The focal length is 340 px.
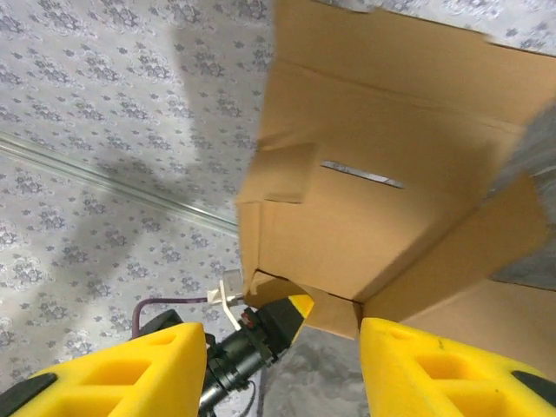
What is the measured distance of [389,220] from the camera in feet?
0.891

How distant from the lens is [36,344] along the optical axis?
0.620 metres

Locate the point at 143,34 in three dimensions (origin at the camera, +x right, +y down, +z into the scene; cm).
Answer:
(-18.6, -24.0, 46.3)

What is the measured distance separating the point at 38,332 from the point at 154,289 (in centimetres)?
22.5

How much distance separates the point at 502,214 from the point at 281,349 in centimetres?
30.3

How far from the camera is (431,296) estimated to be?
0.886 ft

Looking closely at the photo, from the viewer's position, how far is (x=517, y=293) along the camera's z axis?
199 millimetres

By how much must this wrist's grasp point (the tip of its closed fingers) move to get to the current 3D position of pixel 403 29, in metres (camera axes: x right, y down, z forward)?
(0.059, -0.122, 0.069)

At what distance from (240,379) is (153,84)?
17.80 inches

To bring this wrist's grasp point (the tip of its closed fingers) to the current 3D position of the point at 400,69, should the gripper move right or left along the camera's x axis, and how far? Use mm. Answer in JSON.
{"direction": "right", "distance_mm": 63}

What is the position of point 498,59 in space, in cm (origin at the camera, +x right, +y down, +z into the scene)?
(10.4, -7.1, 16.0)

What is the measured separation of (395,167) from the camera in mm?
224

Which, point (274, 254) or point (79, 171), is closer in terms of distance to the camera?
point (274, 254)

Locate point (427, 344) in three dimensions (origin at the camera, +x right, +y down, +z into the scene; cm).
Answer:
(3.3, 3.0, 7.4)

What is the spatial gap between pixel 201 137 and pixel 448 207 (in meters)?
0.506

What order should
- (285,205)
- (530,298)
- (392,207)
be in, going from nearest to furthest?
(530,298) → (392,207) → (285,205)

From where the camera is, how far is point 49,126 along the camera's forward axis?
0.654m

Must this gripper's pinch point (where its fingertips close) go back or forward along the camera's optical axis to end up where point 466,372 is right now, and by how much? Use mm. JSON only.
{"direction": "back", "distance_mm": 26}

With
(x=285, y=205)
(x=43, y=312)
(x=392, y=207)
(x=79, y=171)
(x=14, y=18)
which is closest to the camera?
(x=392, y=207)

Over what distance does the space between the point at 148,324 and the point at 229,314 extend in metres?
0.098

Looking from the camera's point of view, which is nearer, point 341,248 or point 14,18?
point 341,248

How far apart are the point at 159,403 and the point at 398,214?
232 millimetres

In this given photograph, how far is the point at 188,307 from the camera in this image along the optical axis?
0.808 metres

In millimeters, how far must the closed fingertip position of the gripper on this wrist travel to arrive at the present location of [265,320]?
352

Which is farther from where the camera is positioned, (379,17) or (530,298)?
(530,298)

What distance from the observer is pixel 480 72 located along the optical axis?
16.7 cm

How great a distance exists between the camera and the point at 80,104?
23.37 inches
